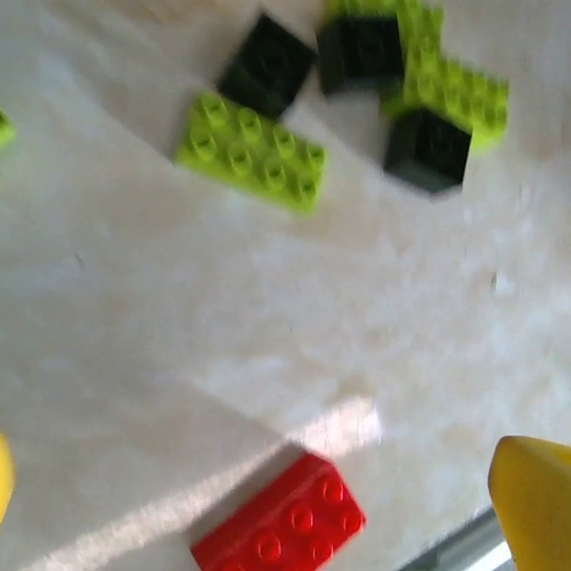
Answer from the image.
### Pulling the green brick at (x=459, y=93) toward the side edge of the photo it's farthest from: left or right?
left

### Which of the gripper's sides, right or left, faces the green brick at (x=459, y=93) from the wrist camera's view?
right

